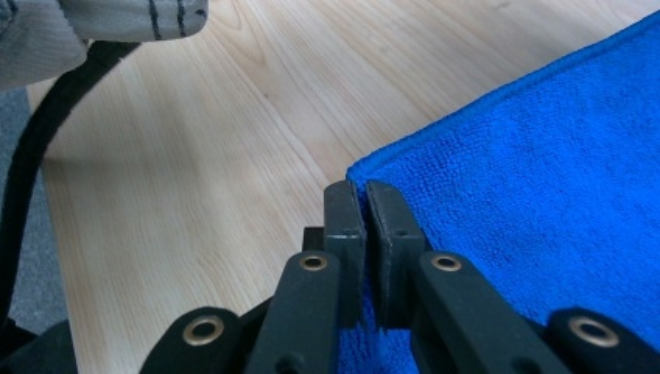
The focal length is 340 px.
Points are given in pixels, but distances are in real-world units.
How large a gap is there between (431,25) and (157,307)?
0.753 ft

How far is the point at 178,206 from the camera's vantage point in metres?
0.157

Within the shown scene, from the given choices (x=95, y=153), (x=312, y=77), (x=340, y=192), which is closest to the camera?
(x=340, y=192)

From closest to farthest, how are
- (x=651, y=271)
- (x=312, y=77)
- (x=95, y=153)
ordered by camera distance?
(x=651, y=271), (x=95, y=153), (x=312, y=77)

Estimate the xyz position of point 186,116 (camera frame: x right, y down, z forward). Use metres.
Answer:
(-0.079, -0.039, 0.186)

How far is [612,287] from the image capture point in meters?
0.123

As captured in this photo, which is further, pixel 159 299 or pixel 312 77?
pixel 312 77

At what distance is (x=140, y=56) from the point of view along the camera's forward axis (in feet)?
0.699

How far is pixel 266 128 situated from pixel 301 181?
3.9 centimetres

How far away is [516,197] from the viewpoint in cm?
14.9

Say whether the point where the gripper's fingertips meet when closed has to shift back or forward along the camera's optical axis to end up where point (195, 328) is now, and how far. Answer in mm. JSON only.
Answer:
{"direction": "back", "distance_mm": 56}

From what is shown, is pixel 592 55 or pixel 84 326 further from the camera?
pixel 592 55

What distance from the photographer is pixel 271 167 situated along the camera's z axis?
6.60 inches

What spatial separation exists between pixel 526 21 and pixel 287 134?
0.615 ft

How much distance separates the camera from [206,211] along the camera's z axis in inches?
6.11

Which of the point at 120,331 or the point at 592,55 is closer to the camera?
the point at 120,331

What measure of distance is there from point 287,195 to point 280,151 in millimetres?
26

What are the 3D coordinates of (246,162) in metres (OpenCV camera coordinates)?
(-0.041, -0.012, 0.169)

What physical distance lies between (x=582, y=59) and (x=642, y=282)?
0.392 feet

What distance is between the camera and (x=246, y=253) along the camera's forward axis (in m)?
0.144

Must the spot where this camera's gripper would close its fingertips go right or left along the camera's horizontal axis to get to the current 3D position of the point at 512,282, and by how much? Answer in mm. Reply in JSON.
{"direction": "right", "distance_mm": 59}

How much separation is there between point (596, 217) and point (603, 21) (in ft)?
0.554

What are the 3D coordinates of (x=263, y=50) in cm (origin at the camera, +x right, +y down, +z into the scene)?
(-4.2, -8.7, 21.5)

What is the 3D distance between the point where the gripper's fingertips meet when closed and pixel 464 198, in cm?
6.0

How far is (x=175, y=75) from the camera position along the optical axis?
20.4 centimetres

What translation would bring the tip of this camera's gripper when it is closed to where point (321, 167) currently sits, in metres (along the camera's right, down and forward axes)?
(-0.013, -0.016, 0.055)

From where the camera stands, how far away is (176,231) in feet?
0.491
